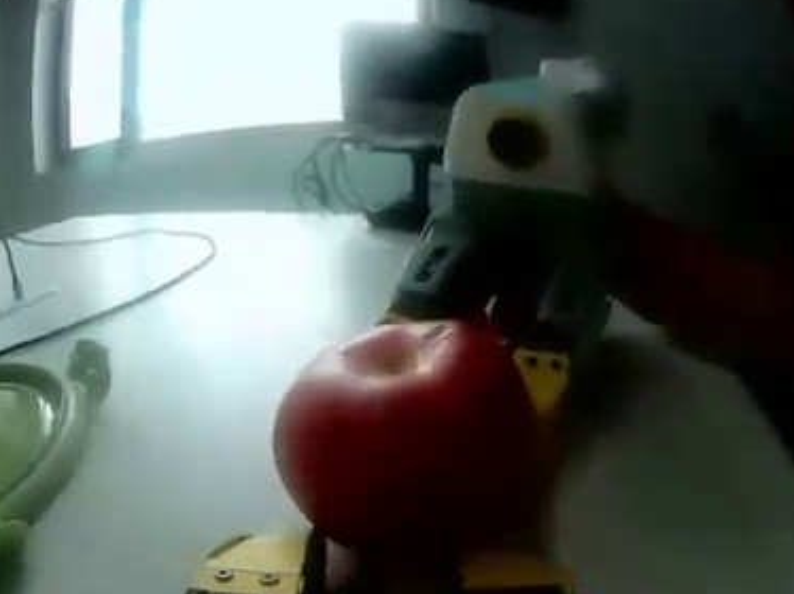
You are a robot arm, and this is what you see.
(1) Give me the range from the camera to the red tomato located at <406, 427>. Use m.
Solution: 0.096
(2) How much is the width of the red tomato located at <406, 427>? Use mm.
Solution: 67
